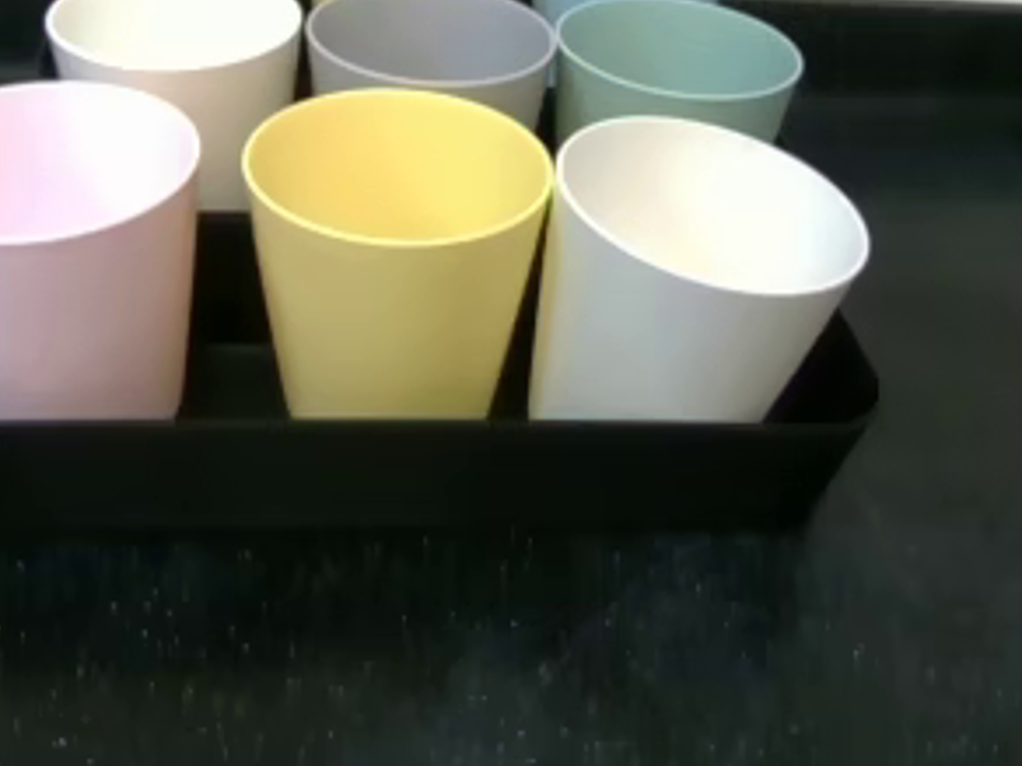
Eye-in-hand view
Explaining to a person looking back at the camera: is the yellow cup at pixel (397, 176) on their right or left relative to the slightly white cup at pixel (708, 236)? Right.
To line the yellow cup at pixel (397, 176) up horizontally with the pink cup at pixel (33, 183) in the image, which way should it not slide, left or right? Right.
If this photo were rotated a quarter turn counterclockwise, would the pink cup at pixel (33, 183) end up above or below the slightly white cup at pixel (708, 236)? Below.
